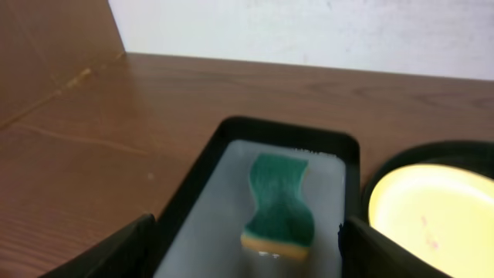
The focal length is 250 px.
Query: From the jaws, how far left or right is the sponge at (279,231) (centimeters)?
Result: 3.0 cm to the right
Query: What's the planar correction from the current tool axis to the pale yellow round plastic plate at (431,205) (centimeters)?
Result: 20.9 cm to the right, 12.1 cm down
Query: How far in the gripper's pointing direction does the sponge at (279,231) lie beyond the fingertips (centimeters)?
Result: about 10.5 cm
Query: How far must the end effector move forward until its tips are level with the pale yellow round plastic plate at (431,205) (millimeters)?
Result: about 152 mm
